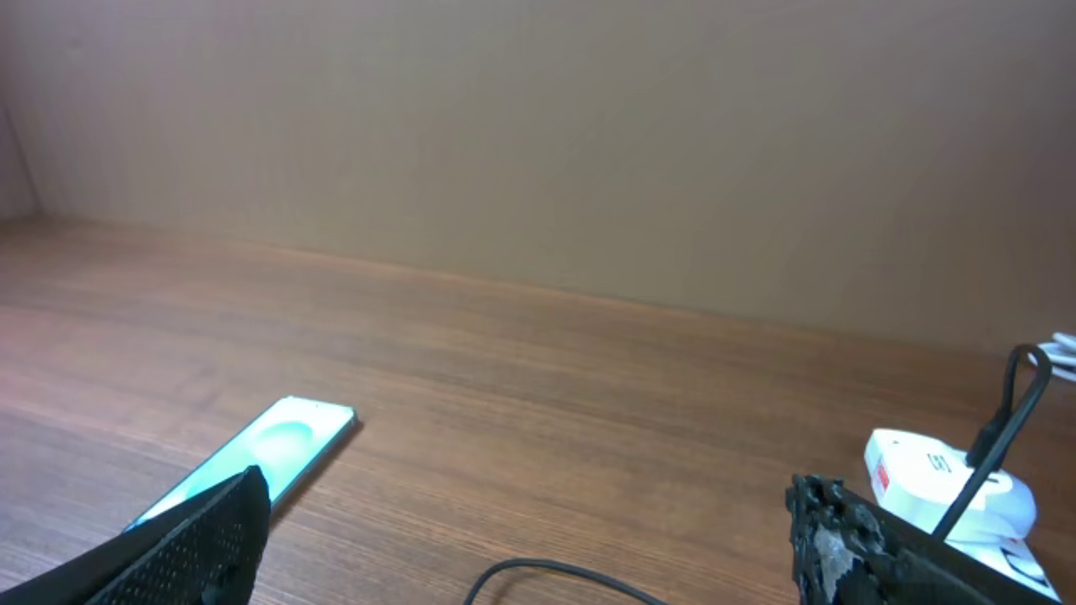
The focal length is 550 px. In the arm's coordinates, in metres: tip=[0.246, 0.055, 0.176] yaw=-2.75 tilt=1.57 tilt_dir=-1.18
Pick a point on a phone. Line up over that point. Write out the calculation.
Phone: at (296, 431)
Going straight down, the gripper lands: below the image
Error right in the image ≈ -0.163 m
Error up in the image ≈ 0.245 m
Image right, in the arm's axes = (cos(yaw), sin(yaw)) = (cos(-2.75), sin(-2.75)) = (-0.924, -0.382)
Image up, in the arm's axes = (-sin(yaw), cos(yaw)) = (0.382, -0.924)
Move = error right × image right + error up × image up = -0.163 × (-0.924, -0.382) + 0.245 × (0.382, -0.924) = (0.244, -0.164) m
New position = tip + move = (0.246, 0.055) + (0.244, -0.164) = (0.490, -0.109) m
Distance to move = √(0.244² + (-0.164)²) = 0.294 m
Already lined up (within 0.02 m)? 0.294 ≥ 0.02, so no
